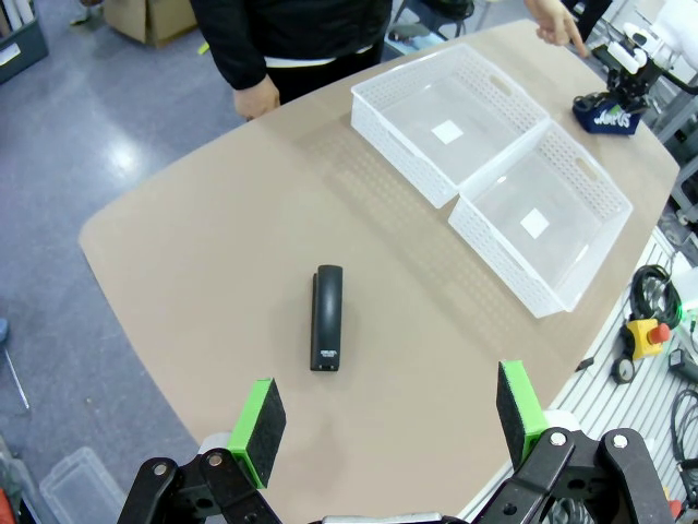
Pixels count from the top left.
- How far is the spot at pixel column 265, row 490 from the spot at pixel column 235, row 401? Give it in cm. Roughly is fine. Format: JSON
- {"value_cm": 11}
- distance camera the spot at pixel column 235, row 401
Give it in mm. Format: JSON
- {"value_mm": 416}
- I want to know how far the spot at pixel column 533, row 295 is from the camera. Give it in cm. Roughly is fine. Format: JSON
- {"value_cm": 49}
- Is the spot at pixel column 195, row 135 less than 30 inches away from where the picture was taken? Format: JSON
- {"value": false}
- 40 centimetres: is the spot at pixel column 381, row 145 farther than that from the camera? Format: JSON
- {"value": true}
